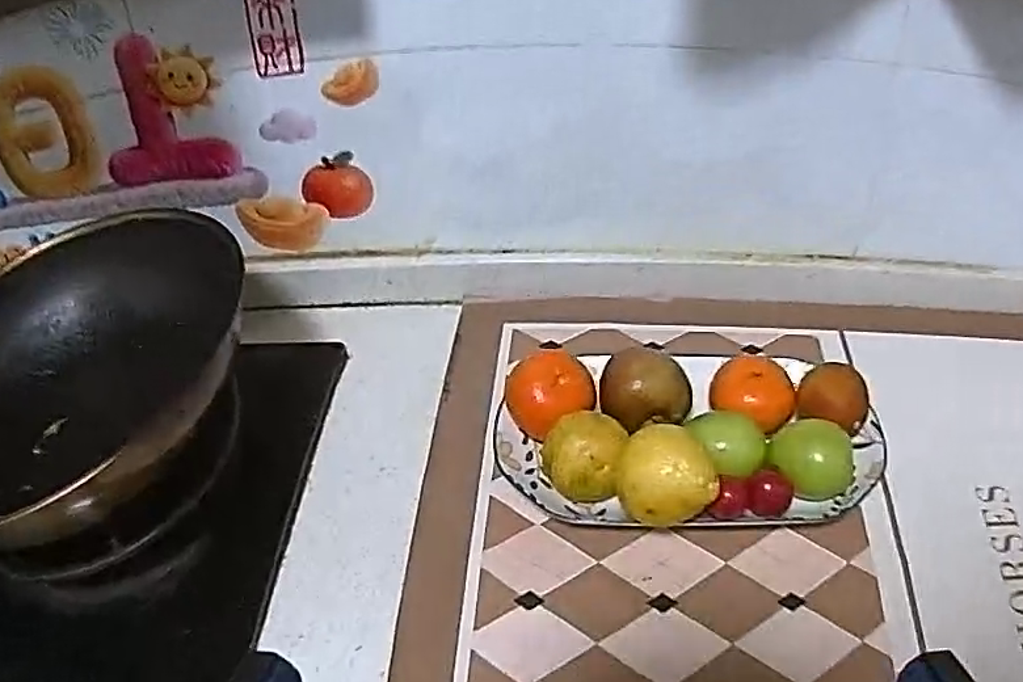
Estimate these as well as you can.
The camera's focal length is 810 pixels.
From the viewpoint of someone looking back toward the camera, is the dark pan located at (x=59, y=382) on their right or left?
right
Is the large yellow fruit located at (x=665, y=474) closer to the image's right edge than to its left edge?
yes
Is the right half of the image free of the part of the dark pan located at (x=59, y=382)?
yes
